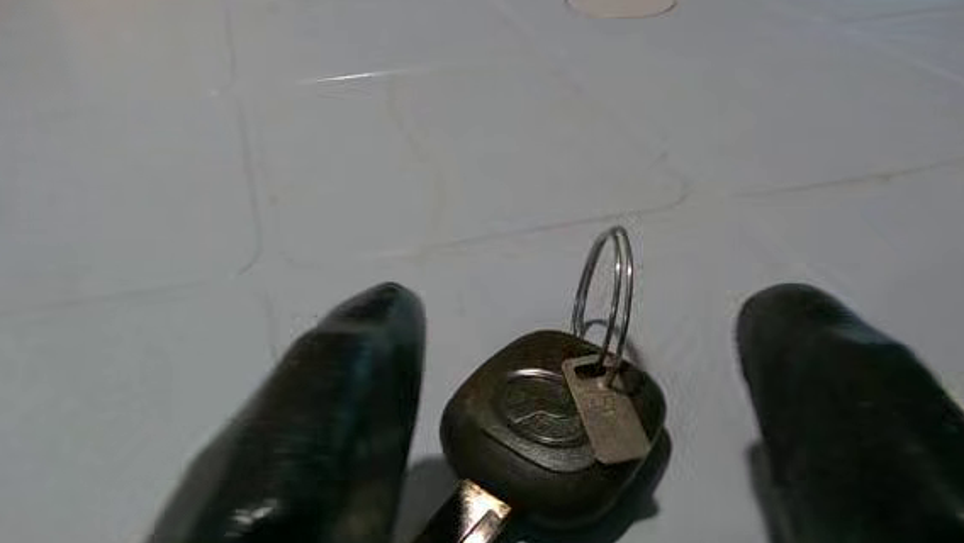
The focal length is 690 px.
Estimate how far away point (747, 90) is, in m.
0.223
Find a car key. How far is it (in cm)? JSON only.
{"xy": [543, 450], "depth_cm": 10.8}
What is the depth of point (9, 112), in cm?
24.8
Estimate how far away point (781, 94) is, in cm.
21.9
